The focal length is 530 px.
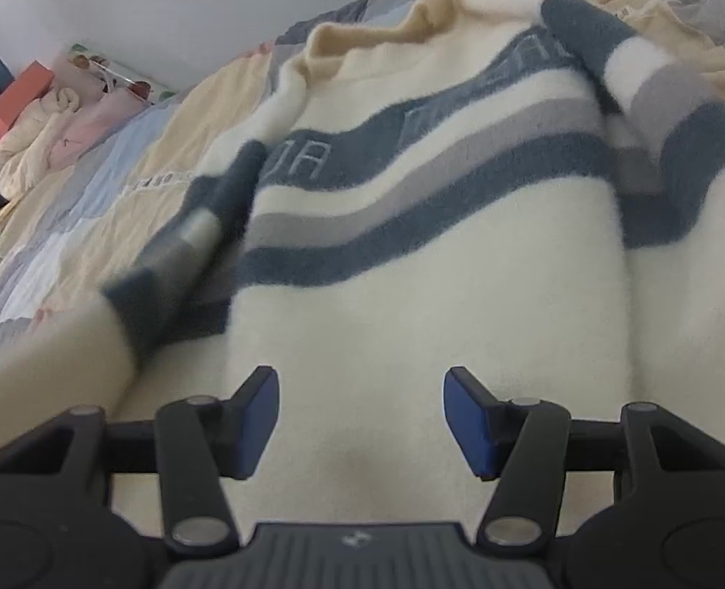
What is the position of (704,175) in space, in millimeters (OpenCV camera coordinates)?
(122, -40, 161)

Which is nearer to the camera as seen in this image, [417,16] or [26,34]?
[417,16]

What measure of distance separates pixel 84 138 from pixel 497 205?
1793 mm

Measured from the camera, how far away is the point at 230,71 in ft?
2.312

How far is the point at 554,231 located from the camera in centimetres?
19.0

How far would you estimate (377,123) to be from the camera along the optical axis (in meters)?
0.338

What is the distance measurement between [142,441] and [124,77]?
2.111 metres

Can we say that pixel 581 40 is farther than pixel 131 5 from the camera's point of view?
No

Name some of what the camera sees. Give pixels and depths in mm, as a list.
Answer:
- cream fleece sweater (422, 266): 220 mm

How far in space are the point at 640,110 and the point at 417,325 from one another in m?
0.128

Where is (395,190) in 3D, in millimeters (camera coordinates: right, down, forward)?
(16, -51, 263)

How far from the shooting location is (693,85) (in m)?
0.174

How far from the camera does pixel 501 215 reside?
8.13 inches

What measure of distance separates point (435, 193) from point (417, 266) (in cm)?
4.1

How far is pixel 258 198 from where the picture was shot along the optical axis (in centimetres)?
30.7

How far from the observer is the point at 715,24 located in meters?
0.262

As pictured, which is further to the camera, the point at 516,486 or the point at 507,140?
the point at 507,140

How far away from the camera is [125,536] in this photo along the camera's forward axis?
55mm
